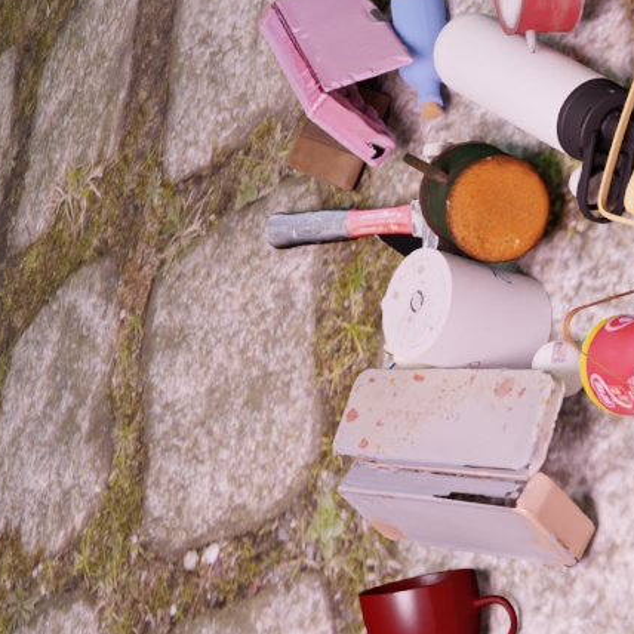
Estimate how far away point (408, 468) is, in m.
1.099
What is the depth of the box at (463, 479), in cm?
98.7
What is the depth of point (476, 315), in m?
0.995
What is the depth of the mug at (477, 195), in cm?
102.9
